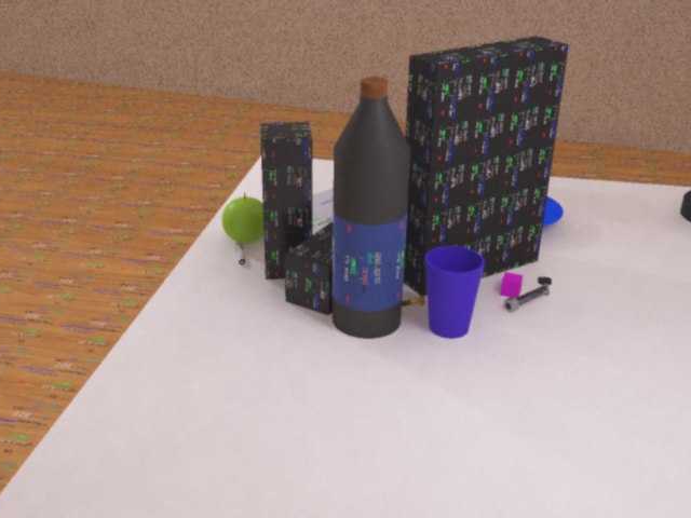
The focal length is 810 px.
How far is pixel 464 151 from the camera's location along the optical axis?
1.030m

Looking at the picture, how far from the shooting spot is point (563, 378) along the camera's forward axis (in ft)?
3.093

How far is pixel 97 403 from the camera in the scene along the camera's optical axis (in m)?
0.884

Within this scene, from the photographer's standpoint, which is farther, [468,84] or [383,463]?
[468,84]

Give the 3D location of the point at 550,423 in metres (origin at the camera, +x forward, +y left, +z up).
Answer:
(0.871, -0.215, -0.174)

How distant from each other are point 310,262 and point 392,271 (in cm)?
11.6

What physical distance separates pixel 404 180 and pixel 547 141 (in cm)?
27.3

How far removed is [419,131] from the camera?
1013mm

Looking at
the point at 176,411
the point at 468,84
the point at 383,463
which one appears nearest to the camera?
the point at 383,463

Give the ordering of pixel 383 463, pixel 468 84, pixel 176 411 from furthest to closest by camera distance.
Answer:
pixel 468 84 > pixel 176 411 > pixel 383 463

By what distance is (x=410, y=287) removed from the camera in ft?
3.662

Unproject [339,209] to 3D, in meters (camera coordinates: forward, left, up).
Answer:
(0.946, 0.007, 0.057)

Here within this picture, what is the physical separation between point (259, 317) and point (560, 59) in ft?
1.659

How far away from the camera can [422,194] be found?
1.039 metres

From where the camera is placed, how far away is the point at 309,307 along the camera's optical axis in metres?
1.062

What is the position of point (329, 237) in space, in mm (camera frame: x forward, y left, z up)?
(1092, 21, 28)

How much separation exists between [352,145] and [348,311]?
0.212m

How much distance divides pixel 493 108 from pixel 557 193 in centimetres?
43.3

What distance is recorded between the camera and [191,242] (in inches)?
106.32

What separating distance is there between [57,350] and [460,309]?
146.9 cm

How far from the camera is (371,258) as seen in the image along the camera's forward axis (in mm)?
954

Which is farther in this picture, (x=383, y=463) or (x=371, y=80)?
(x=371, y=80)
